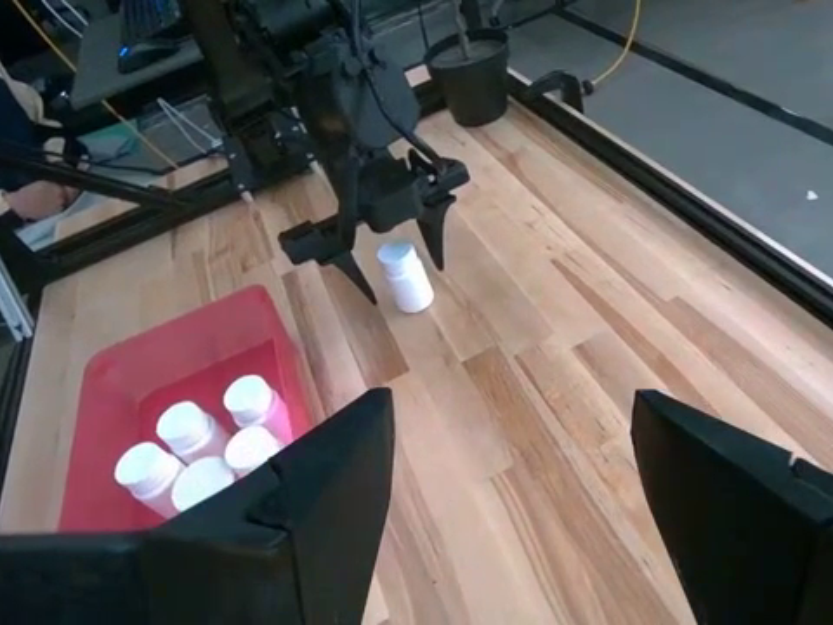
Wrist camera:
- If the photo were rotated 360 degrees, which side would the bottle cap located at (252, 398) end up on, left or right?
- left
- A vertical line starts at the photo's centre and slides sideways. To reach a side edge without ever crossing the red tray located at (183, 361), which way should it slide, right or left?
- right
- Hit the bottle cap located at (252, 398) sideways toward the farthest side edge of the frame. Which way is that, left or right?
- right
